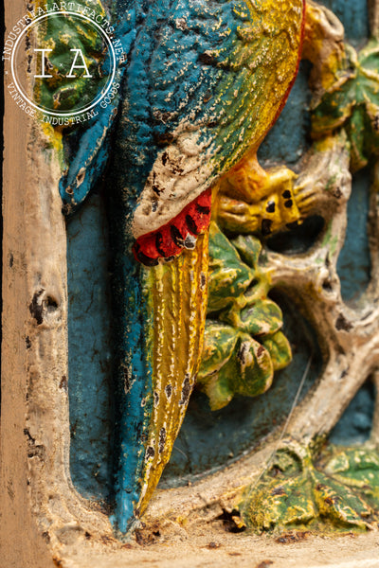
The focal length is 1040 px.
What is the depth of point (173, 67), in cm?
19.7
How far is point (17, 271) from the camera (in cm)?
20.0
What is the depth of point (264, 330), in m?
0.225
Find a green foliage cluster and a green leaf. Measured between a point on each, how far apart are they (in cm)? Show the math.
Green foliage cluster: pixel (239, 323), depth ≈ 22.3 cm
Green leaf: pixel (225, 272), depth ≈ 21.9 cm
Difference in the image plane ≈ 1.1 cm
Depth difference = 22.3 − 21.9 = 0.4 cm
Total distance = √(difference in the image plane² + depth difference²) = √(1.1² + 0.4²) = 1.2 cm
